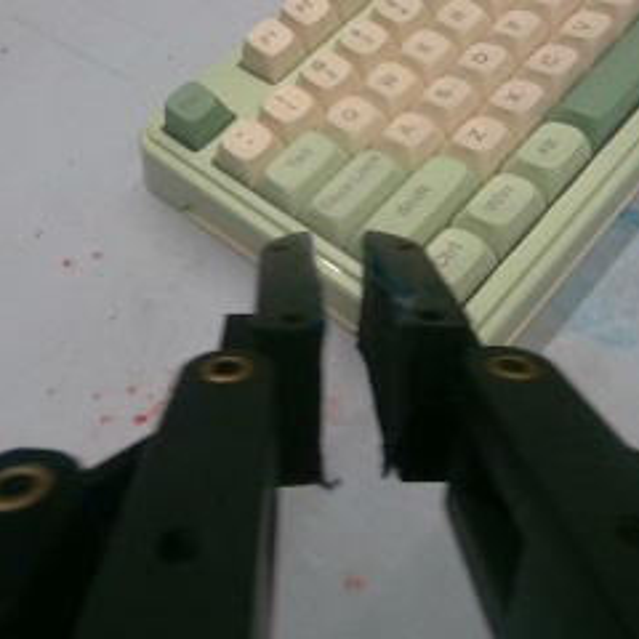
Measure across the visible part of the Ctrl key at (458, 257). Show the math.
Actual size ≈ 1.6 cm
Edge pixels: (437, 236), (480, 279)
Apparent size = sqrt((480 - 437)^2 + (279 - 236)^2) = 61 px
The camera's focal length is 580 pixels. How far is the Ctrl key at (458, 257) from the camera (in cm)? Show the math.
Depth = focal length * actual size / apparent size = 580 * 1.6 / 61 = 15.2 cm
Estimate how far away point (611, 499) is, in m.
0.056
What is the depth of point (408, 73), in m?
0.187
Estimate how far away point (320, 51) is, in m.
0.205
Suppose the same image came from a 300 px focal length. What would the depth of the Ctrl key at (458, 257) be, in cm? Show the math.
Depth = focal length * actual size / apparent size = 300 * 1.6 / 61 = 7.9 cm
